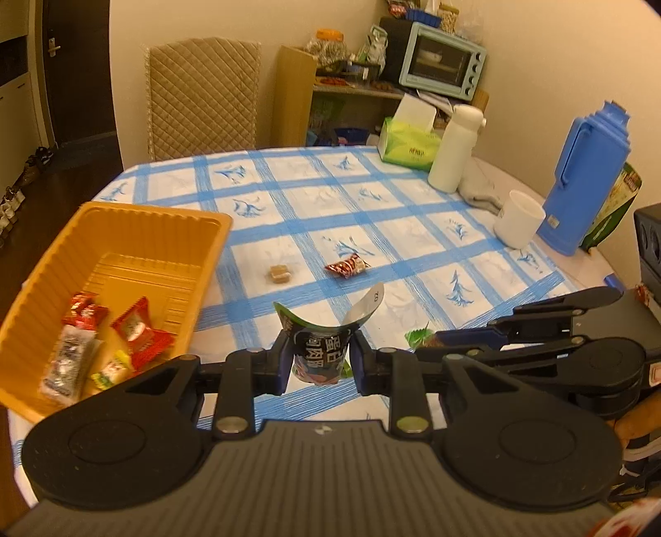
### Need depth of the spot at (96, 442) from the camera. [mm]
The depth is 42 millimeters.

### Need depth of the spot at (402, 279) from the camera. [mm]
The depth is 390 millimeters.

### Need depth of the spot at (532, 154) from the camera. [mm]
The depth is 1034 millimeters.

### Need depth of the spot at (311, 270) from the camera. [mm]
The depth is 375 millimeters.

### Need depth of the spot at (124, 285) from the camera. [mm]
The depth is 308 millimeters.

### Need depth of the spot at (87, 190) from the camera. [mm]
The depth is 1586 millimeters.

